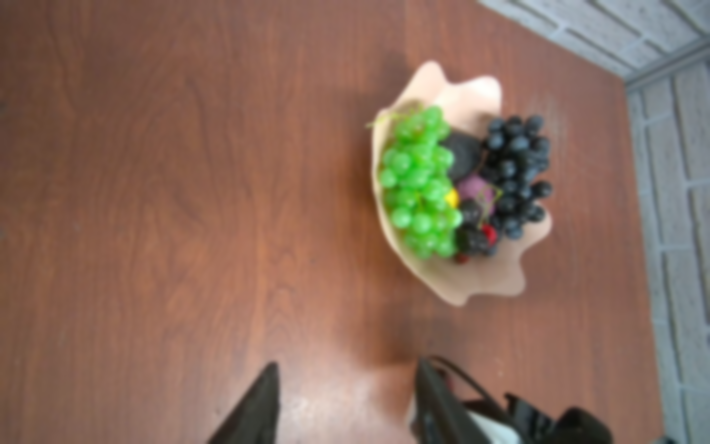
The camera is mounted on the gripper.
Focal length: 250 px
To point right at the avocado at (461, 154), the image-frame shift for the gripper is up.
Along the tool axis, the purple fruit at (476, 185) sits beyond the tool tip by 0.21 m.
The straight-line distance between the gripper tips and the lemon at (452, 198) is 0.22 m.
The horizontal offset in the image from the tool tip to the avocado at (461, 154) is 0.13 m right.
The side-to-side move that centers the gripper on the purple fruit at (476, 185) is 0.15 m right.
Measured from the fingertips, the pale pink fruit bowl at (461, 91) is 0.32 m away.
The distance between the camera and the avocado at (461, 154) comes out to 0.27 m.
